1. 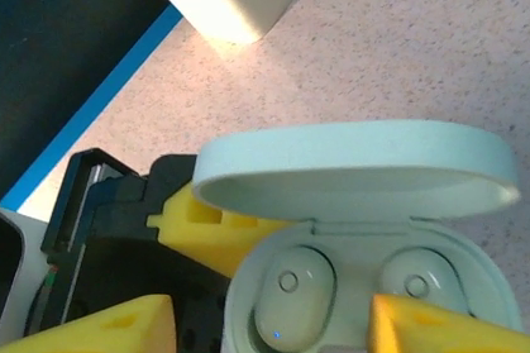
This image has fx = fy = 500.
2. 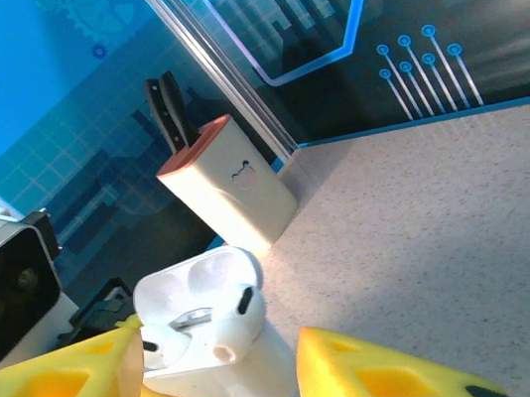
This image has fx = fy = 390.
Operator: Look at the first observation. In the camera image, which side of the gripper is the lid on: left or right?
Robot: right
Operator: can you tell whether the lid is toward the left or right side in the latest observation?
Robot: left
